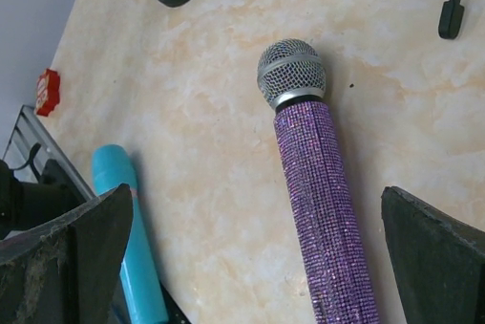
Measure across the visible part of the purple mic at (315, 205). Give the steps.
Actual span ≈ 3.9 cm
Endpoints: (292, 211), (351, 198)
Span in pixels = √((351 - 292)² + (211 - 198)²) = 60 px
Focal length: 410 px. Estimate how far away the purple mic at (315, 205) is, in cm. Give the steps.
Distance from the camera = focal length × actual span / span in pixels = 410 × 3.9 / 60 = 26.6 cm
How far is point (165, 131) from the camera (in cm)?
44.7
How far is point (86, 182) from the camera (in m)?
0.546
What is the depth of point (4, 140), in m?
0.765
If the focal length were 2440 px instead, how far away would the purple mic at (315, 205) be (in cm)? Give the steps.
Distance from the camera = focal length × actual span / span in pixels = 2440 × 3.9 / 60 = 158.6 cm
